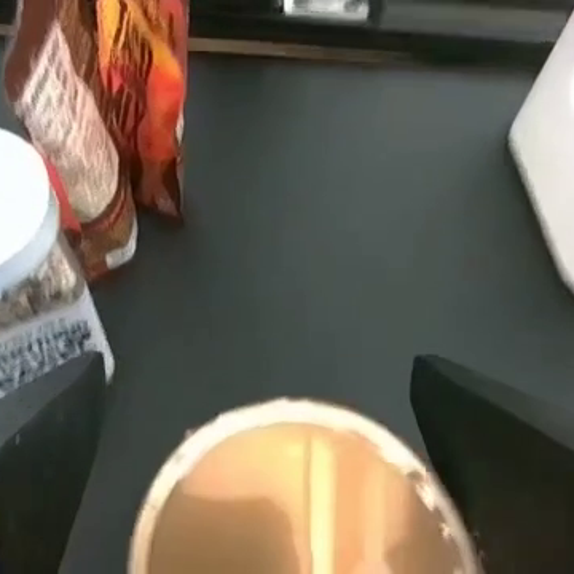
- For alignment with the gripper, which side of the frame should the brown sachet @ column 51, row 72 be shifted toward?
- right
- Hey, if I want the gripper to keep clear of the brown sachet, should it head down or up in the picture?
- down
